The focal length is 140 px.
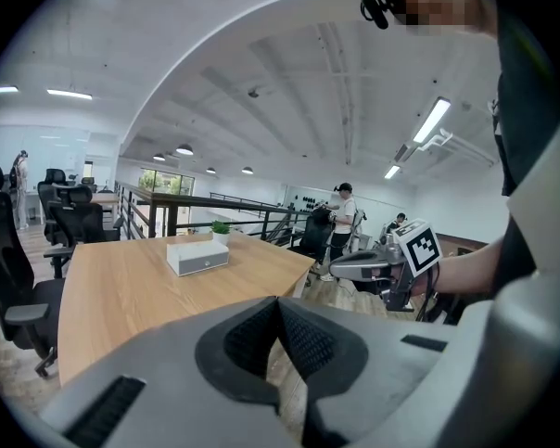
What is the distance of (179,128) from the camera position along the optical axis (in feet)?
12.32

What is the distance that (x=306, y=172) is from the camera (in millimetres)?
5805

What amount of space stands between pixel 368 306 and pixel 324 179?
502.6 centimetres

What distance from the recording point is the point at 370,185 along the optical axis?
16.615 ft

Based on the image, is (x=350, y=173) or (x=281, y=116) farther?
(x=350, y=173)

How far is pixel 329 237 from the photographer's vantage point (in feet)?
7.67

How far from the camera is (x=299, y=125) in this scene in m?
3.80

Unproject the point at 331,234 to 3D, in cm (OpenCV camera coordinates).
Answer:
(92.6, 18.0, 243.6)

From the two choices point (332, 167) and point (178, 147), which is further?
point (332, 167)

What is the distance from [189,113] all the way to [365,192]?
6843 millimetres

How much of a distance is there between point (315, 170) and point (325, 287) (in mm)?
4935

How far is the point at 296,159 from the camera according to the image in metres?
5.84

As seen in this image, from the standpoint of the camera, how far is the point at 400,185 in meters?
4.58

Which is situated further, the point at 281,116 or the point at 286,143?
the point at 286,143

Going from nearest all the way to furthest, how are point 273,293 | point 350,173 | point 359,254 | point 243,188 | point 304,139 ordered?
1. point 359,254
2. point 273,293
3. point 304,139
4. point 350,173
5. point 243,188

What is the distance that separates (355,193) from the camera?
528.7cm

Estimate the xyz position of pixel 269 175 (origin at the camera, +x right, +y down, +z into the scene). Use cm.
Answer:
(-48.1, -220.6, 621.6)

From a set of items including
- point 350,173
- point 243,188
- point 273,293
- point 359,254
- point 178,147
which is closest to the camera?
point 359,254

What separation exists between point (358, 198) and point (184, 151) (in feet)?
20.93

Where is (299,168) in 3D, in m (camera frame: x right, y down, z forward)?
(0.866, -2.423, 5.857)

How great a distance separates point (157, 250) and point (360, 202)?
6142 mm

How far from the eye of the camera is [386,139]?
121.05 inches

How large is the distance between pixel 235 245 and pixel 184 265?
19.29 inches
